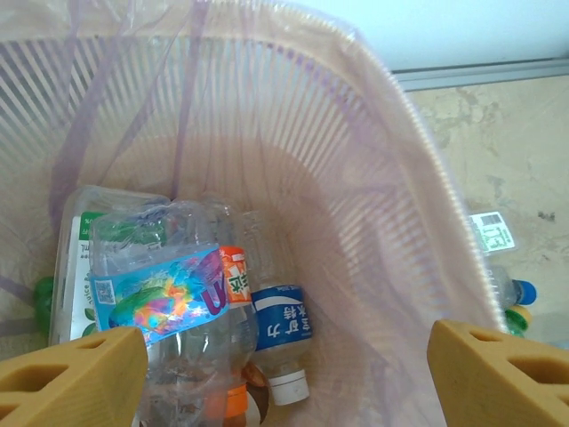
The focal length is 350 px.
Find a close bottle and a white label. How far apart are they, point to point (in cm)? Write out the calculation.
Close bottle: at (285, 329), depth ≈ 27.5 cm
White label: at (492, 233), depth ≈ 45.9 cm
Difference across the image ≈ 28.6 cm
Depth difference = 45.9 - 27.5 = 18.4 cm
Total distance = √(difference across the image² + depth difference²) = √(28.6² + 18.4²) = 34.0 cm
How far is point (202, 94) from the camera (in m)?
0.214
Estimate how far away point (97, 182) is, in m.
0.267
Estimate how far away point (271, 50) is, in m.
0.189
